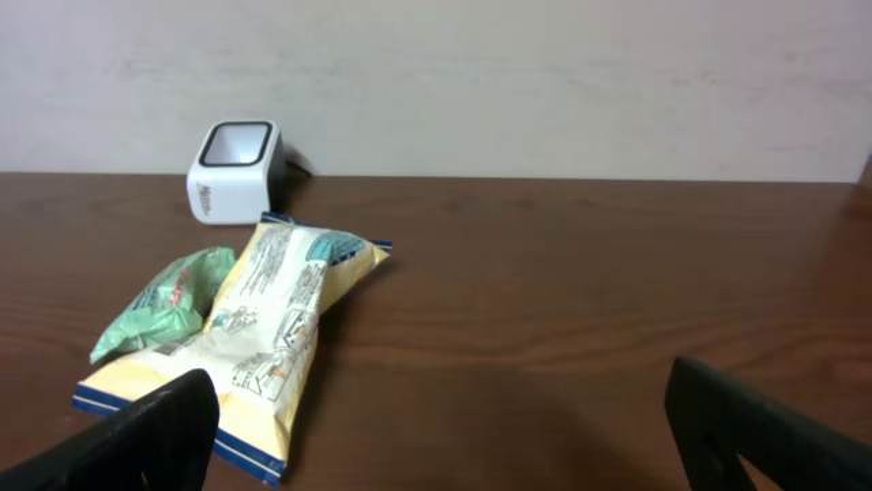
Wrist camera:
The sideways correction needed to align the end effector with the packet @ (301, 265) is 9.8 cm to the left.
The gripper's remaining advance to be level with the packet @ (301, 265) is 21.9 cm.
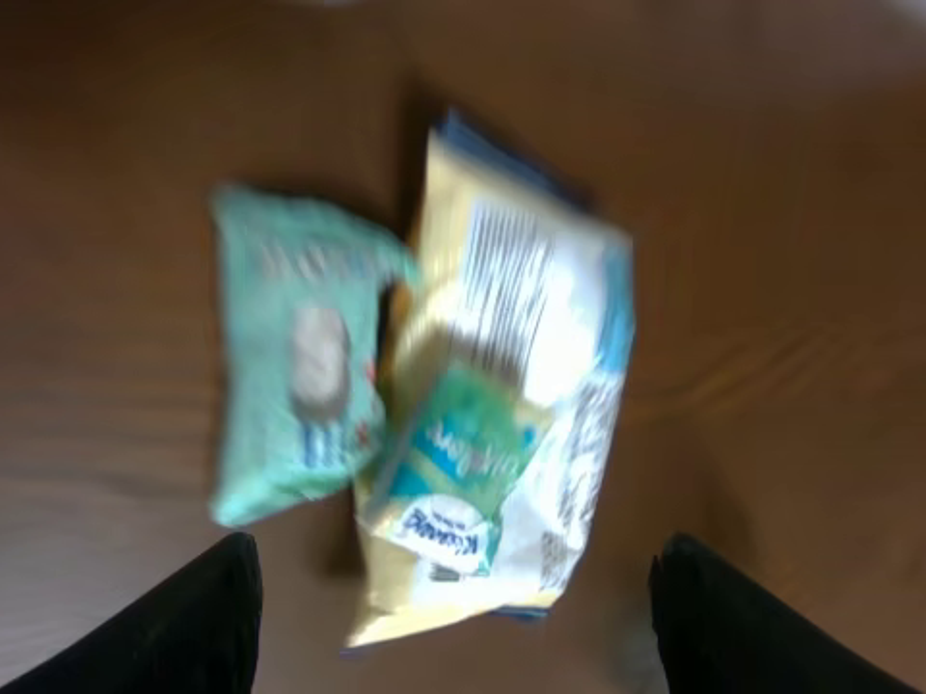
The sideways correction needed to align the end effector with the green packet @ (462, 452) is 0.4 cm to the right.
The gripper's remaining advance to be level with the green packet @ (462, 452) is 12.1 cm.
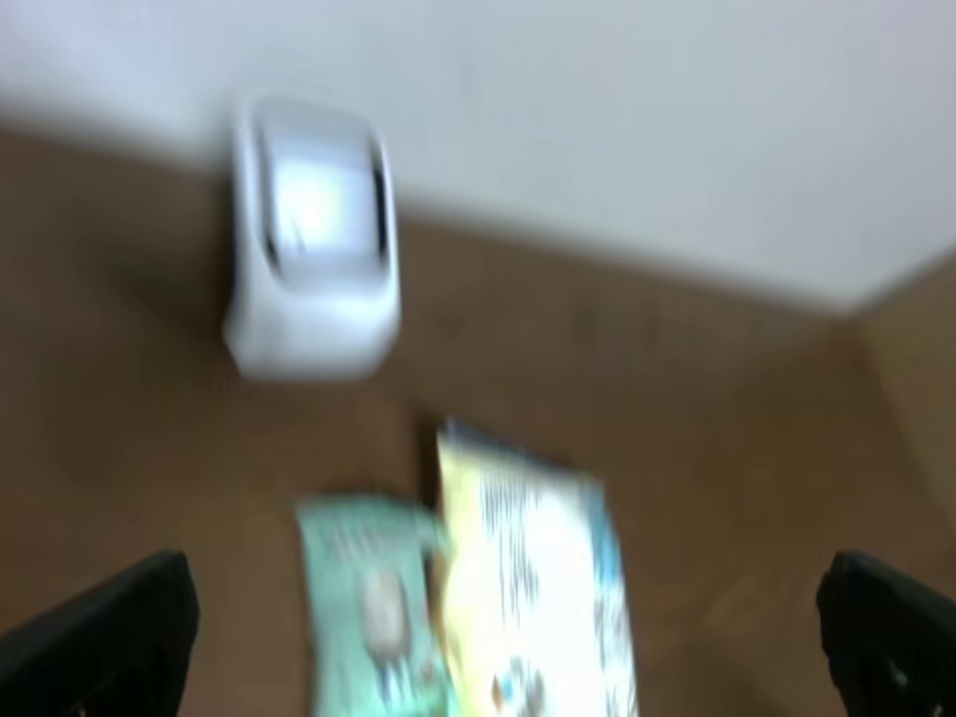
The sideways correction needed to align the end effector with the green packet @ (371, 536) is 6.6 cm to the left.
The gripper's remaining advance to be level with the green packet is 18.2 cm.
